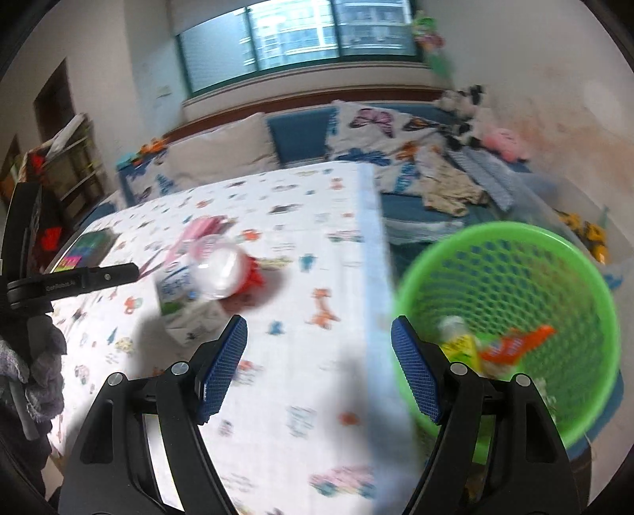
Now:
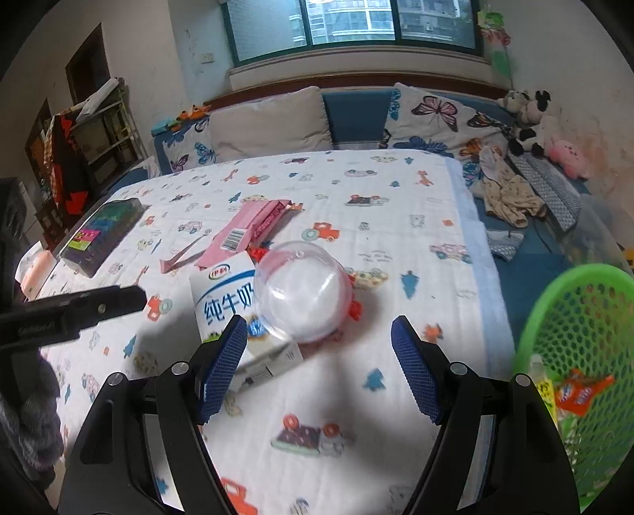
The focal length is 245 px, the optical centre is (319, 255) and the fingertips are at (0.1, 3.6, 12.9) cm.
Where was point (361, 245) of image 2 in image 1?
[275, 241]
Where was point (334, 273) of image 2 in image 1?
[234, 252]
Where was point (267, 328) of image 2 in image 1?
[198, 294]
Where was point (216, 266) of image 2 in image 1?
[170, 264]
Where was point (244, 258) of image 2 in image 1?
[188, 257]
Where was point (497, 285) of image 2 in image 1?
[383, 255]
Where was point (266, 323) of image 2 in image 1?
[197, 292]
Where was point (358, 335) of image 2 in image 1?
[266, 300]
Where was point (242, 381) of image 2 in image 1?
[186, 336]
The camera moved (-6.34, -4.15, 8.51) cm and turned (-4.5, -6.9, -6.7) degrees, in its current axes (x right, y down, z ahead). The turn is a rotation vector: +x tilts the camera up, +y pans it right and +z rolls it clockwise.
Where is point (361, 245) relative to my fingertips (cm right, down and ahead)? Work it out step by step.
Match in image 1: (275, 241)
Lens distortion: small
Corrected for the turn = (275, 241) rotated by (4.5, 6.9, 6.7) degrees = (308, 219)
Shift in x = 308 - 361 = -53 px
Pixels from centre = 308 - 319 = -11 px
Depth = (focal length × move right - pixels from centre × move ahead) / shift = (245 × (-6.34) - (-11) × 8.51) / (-53) = (-1553.3 - (-93.61)) / (-53) = -1459.69 / (-53) = 27.5 cm
Right of the camera = (x - centre x) × depth / focal length = (361 - 319) × 27.5 / 245 = 4.7 cm
Down from the camera = (y - centre y) × depth / focal length = (245 - 255) × 27.5 / 245 = -1.1 cm
From the fingertips = (right, down, depth) - fingertips = (4.7, -1.1, 27.5) - (0.1, 3.6, 12.9) = (4.6, -4.7, 14.6) cm
Between the fingers? no
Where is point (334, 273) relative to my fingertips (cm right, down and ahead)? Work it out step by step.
Match in image 1: (234, 252)
Lens distortion: small
Corrected for the turn = (234, 252) rotated by (4.5, 6.9, 6.7) degrees = (267, 225)
Shift in x = 267 - 334 = -67 px
Pixels from centre = 267 - 319 = -52 px
Depth = (focal length × move right - pixels from centre × move ahead) / shift = (245 × (-6.34) - (-52) × 8.51) / (-67) = (-1553.3 - (-442.52)) / (-67) = -1110.78 / (-67) = 16.6 cm
Right of the camera = (x - centre x) × depth / focal length = (334 - 319) × 16.6 / 245 = 1.0 cm
Down from the camera = (y - centre y) × depth / focal length = (273 - 255) × 16.6 / 245 = 1.2 cm
From the fingertips = (right, down, depth) - fingertips = (1.0, 1.2, 16.6) - (0.1, 3.6, 12.9) = (0.9, -2.4, 3.7) cm
Between the fingers? no
